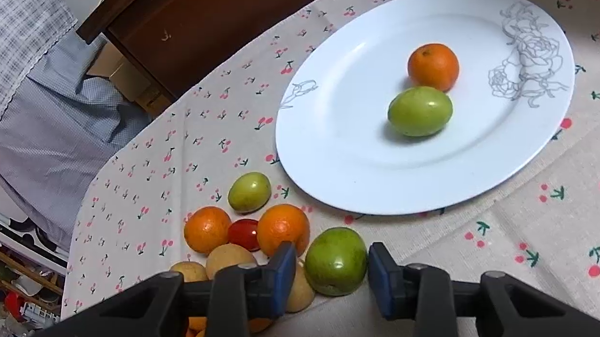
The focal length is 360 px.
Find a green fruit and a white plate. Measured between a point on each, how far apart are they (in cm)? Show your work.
Green fruit: pixel (419, 111), depth ≈ 18.5 cm
White plate: pixel (339, 148), depth ≈ 22.4 cm
Offset across the image ≈ 4.5 cm
Depth offset = 22.4 − 18.5 = 3.9 cm
Total distance = √(offset across the image² + depth offset²) = √(4.5² + 3.9²) = 6.0 cm
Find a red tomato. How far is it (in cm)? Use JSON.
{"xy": [243, 232], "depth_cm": 21.1}
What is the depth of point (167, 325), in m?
0.07
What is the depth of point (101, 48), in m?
0.64
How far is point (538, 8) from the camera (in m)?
0.20
